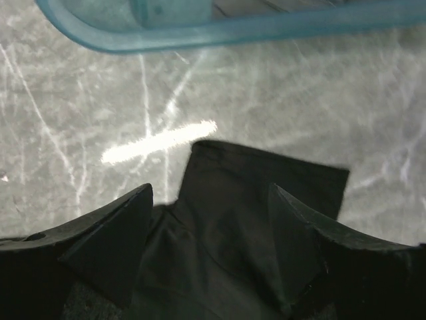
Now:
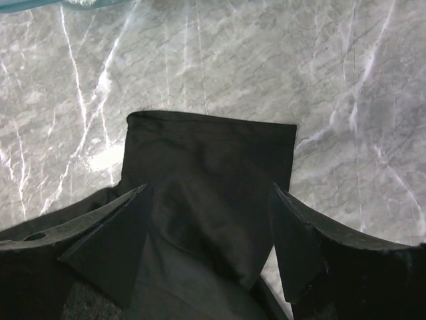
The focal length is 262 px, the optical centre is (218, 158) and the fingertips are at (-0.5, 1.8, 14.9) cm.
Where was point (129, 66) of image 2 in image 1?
[197, 97]
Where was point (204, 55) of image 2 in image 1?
[270, 96]
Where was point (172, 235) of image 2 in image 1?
[222, 258]
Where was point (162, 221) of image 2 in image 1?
[215, 244]
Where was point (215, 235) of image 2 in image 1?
[262, 262]
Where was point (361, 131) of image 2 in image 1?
[411, 183]
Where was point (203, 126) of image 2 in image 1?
[261, 160]
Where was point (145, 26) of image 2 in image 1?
[217, 63]
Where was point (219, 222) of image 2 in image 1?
[267, 250]
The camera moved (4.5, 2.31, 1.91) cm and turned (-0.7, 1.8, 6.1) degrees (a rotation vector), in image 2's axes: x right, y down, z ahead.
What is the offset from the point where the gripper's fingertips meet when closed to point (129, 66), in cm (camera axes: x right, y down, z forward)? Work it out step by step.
In image 1: (197, 97)
Lens distortion: small
Without the rotation = (197, 97) rotated by (0.7, -1.8, -6.1) degrees = (182, 96)
Disparity in x = 182 − 129 = 53 px
Pixels from centre = 182 − 218 = -36 px
Depth = (focal length × move right − pixels from centre × move ahead) ÷ disparity = (262 × 4.5 − (-36) × 1.91) ÷ 53 = (1179 − (-68.76)) ÷ 53 = 1247.76 ÷ 53 = 23.5 cm
Right of the camera = (x − centre x) × depth ÷ focal length = (129 − 218) × 23.5 ÷ 262 = -8.0 cm
Down from the camera = (y − centre y) × depth ÷ focal length = (66 − 158) × 23.5 ÷ 262 = -8.3 cm
From the fingertips = (right, down, depth) − fingertips = (-8.0, -8.3, 23.5) − (-0.5, 1.8, 14.9) = (-7.5, -10.1, 8.6) cm
Between the fingers? no
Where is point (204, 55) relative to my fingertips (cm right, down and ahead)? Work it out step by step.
In image 1: (270, 96)
Lens distortion: small
Without the rotation = (270, 96) rotated by (0.7, -1.8, -6.1) degrees = (255, 88)
Disparity in x = 255 − 204 = 51 px
Pixels from centre = 255 − 218 = 37 px
Depth = (focal length × move right − pixels from centre × move ahead) ÷ disparity = (262 × 4.5 − 37 × 1.91) ÷ 51 = (1179 − 70.67) ÷ 51 = 1108.33 ÷ 51 = 21.7 cm
Right of the camera = (x − centre x) × depth ÷ focal length = (204 − 218) × 21.7 ÷ 262 = -1.2 cm
Down from the camera = (y − centre y) × depth ÷ focal length = (55 − 158) × 21.7 ÷ 262 = -8.5 cm
From the fingertips = (right, down, depth) − fingertips = (-1.2, -8.5, 21.7) − (-0.5, 1.8, 14.9) = (-0.7, -10.3, 6.8) cm
Between the fingers? no
